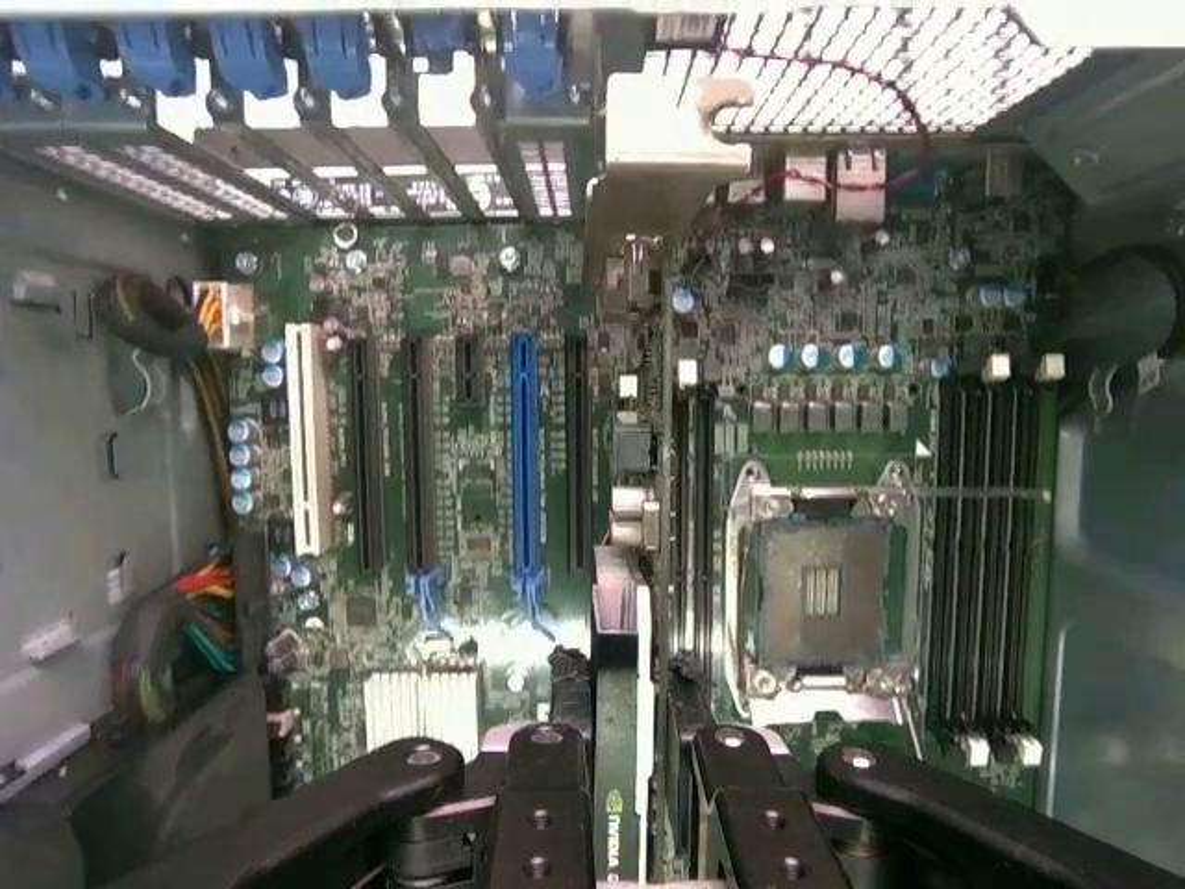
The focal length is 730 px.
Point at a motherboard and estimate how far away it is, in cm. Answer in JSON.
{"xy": [817, 388], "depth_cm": 27.9}
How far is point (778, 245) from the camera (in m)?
0.273
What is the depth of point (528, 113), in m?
0.165
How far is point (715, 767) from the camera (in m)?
0.100
